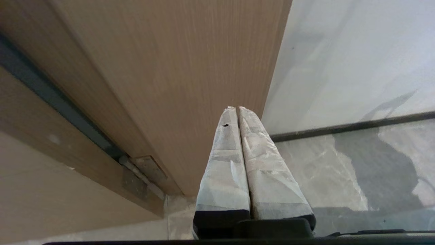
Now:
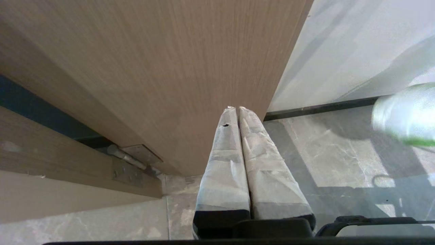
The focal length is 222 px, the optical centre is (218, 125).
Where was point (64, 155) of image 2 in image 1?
[88, 155]
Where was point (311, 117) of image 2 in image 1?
[306, 141]
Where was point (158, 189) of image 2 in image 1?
[161, 208]
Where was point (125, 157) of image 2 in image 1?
[133, 169]
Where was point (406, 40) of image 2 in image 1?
[379, 69]
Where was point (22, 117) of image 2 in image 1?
[63, 118]
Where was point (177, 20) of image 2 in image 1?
[190, 41]
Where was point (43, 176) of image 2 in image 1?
[73, 168]
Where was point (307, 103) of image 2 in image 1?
[301, 127]
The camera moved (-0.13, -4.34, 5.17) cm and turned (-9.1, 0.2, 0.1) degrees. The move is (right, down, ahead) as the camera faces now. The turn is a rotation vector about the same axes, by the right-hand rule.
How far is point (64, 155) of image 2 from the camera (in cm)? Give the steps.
In image 1: (88, 155)
Lens distortion: small
Corrected for the turn = (88, 155) rotated by (9.1, -0.2, -0.1) degrees = (88, 120)
Disparity in y = 120 − 155 = -35 px
Pixels from centre = 120 − 125 = -5 px
Depth = (focal length × move down − pixels from centre × move ahead) ÷ disparity = (222 × (-4.34) − (-5) × 5.17) ÷ (-35) = (-963.48 − (-25.85)) ÷ (-35) = -937.63 ÷ (-35) = 26.8 cm
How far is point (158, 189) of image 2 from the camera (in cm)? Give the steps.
In image 1: (161, 208)
Lens distortion: small
Corrected for the turn = (161, 208) rotated by (9.1, -0.2, -0.1) degrees = (163, 170)
Disparity in y = 170 − 189 = -19 px
Pixels from centre = 170 − 125 = 45 px
Depth = (focal length × move down − pixels from centre × move ahead) ÷ disparity = (222 × (-4.34) − 45 × 5.17) ÷ (-19) = (-963.48 − 232.65) ÷ (-19) = -1196.13 ÷ (-19) = 63.0 cm
